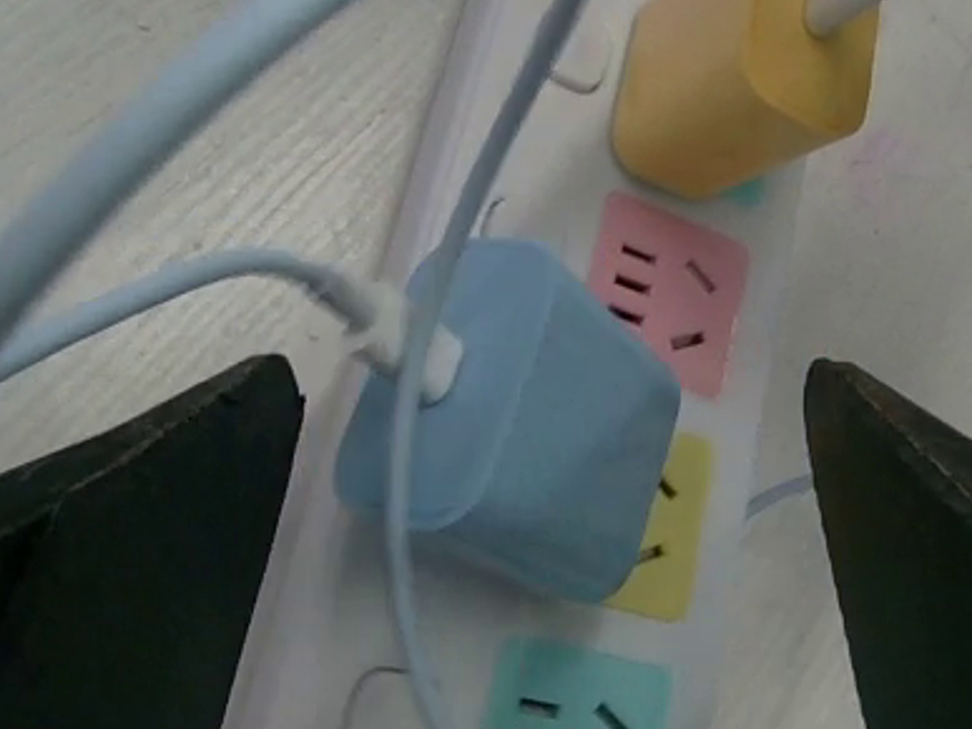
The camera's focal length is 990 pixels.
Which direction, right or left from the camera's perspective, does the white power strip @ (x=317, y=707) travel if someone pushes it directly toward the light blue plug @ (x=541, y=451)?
right
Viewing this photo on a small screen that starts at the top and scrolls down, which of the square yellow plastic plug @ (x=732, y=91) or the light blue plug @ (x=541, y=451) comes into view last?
the light blue plug
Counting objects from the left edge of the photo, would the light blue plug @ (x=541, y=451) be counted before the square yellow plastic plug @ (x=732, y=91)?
yes
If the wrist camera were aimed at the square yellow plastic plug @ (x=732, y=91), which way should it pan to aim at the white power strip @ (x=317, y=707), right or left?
left
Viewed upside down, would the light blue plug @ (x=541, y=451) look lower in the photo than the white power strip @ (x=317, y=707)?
yes
